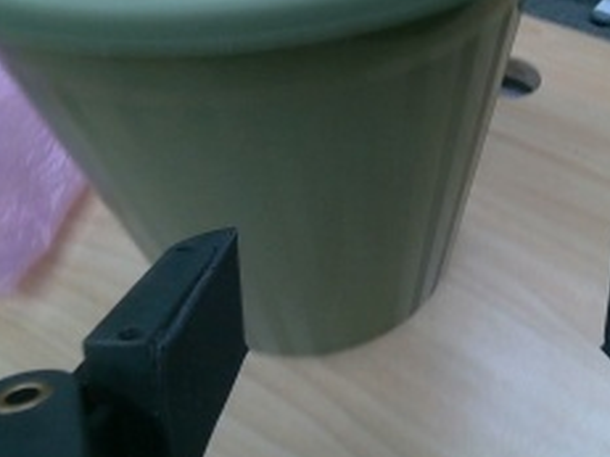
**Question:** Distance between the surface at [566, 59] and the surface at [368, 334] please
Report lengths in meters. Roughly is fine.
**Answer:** 0.28 meters.

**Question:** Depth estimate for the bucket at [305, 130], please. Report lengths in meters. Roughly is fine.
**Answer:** 0.16 meters.

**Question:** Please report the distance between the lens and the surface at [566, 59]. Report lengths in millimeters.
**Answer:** 409 millimeters.

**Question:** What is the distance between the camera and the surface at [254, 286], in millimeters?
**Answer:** 229 millimeters.

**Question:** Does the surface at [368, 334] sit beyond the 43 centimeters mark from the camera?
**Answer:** No.

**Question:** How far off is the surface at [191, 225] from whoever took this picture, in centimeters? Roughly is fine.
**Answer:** 20 centimeters.

